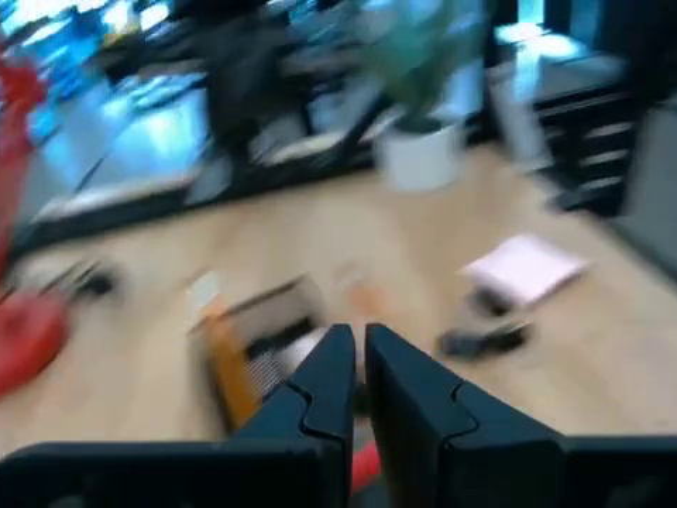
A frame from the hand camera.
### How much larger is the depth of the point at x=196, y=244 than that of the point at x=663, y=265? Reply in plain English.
Looks like 167 millimeters.

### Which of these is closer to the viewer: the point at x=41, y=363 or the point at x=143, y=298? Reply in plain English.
Going with the point at x=41, y=363.

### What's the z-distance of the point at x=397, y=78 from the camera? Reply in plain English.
Around 521 millimeters.

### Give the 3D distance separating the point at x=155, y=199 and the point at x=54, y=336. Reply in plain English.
Close to 283 millimeters.

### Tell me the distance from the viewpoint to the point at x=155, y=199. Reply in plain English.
Close to 677 millimeters.

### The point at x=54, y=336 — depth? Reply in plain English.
About 449 millimeters.

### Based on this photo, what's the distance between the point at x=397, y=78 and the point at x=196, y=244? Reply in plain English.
approx 316 millimeters

